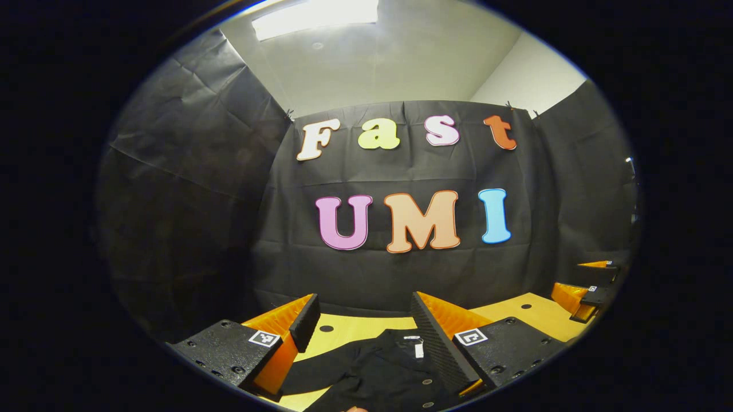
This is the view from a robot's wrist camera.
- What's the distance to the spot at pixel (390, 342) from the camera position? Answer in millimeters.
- around 418 mm
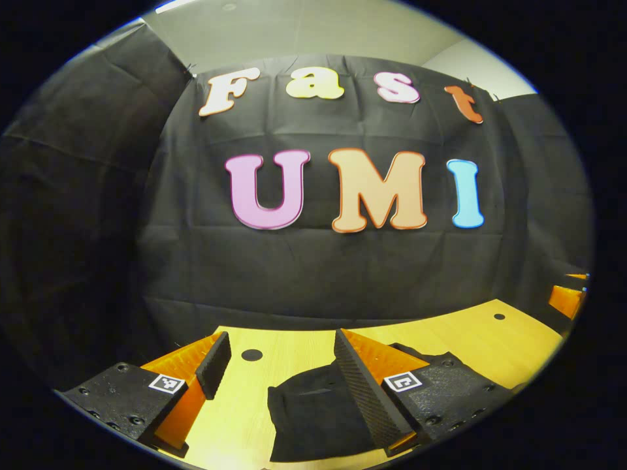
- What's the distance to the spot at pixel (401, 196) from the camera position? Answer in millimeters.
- around 611 mm
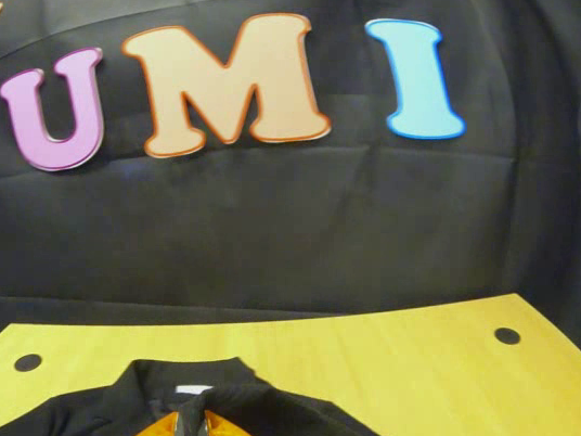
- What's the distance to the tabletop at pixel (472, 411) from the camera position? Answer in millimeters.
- around 357 mm
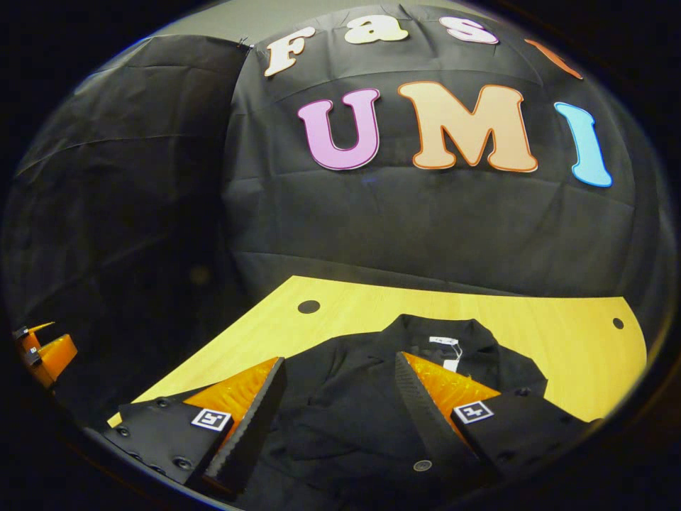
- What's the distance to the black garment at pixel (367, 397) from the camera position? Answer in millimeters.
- around 270 mm
